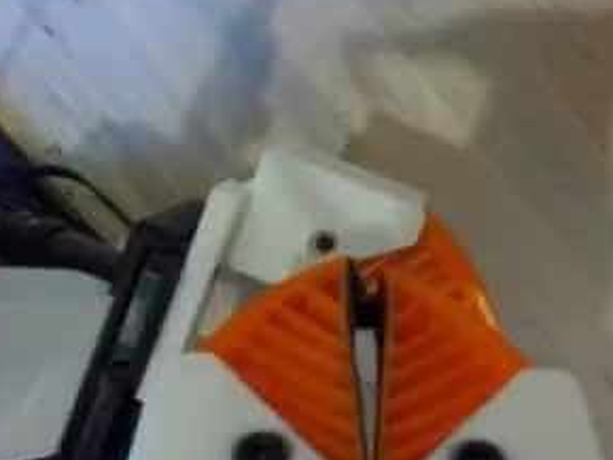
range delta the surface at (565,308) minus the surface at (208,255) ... 17.1 centimetres
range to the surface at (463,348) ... 16.4 centimetres
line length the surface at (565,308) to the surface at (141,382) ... 24.5 centimetres
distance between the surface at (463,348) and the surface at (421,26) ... 25.4 centimetres
